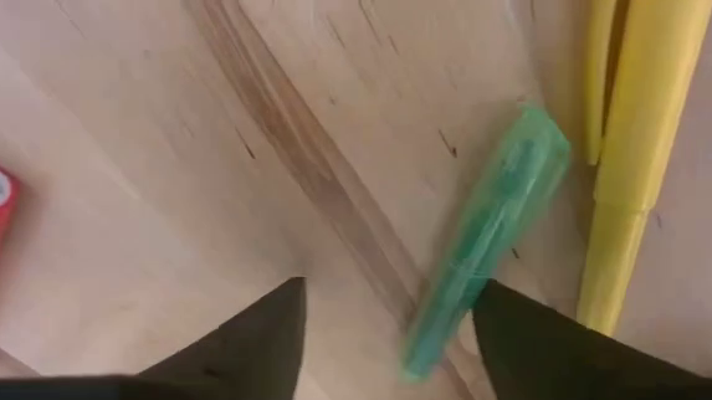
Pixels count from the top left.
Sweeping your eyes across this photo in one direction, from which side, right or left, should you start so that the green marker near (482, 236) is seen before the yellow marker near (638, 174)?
left
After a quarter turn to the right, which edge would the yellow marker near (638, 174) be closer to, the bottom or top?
bottom
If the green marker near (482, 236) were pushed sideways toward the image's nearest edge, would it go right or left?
right
